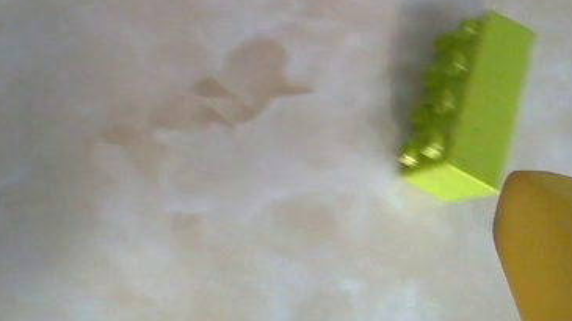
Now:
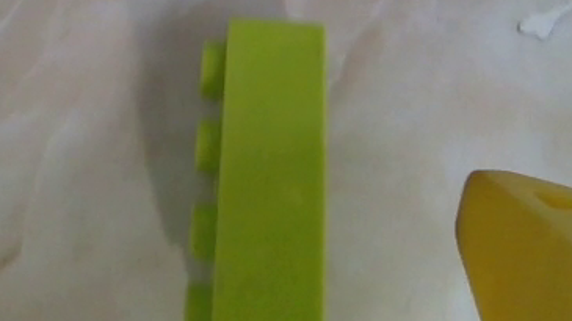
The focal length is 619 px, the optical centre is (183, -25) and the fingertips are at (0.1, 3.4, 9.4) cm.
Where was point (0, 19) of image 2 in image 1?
out of view
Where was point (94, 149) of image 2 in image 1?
[365, 56]
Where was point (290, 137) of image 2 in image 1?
[505, 73]
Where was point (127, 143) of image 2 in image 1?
[383, 61]
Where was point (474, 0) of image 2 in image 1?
out of view
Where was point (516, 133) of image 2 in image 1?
out of view
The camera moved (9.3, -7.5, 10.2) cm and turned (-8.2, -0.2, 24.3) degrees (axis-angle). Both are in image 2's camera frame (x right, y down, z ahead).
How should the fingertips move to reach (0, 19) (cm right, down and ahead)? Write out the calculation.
Match in image 1: out of view, so can't triangulate
Estimated depth ≈ 15.3 cm
Right of the camera = (x − centre x) × depth / focal length = (0 − 183) × 15.3 / 619 = -4.5 cm
Down from the camera = (y − centre y) × depth / focal length = (19 − (-25)) × 15.3 / 619 = 1.1 cm
From the fingertips = (right, down, depth) − fingertips = (-4.5, 1.1, 15.3) − (0.1, 3.4, 9.4) = (-4.6, -2.3, 5.9) cm
Would closing now pinch that exact spot? no
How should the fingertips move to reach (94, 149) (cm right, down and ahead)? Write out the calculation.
Match in image 1: (365, 56)
Lens distortion: small
Without the rotation = (365, 56) rotated by (8.2, 0.2, -24.3) degrees = (366, -113)
Disparity in x = 366 − 94 = 272 px
Pixels from centre = 366 − 183 = 183 px
Depth = (focal length × move right − pixels from centre × move ahead) / disparity = (619 × 9.3 − 183 × 10.2) / 272 = (5756.7 − 1866.6) / 272 = 3890.1 / 272 = 14.3 cm
Right of the camera = (x − centre x) × depth / focal length = (94 − 183) × 14.3 / 619 = -2.1 cm
Down from the camera = (y − centre y) × depth / focal length = (149 − (-25)) × 14.3 / 619 = 4.0 cm
From the fingertips = (right, down, depth) − fingertips = (-2.1, 4.0, 14.3) − (0.1, 3.4, 9.4) = (-2.2, 0.6, 4.9) cm
Would closing now pinch that exact spot? no
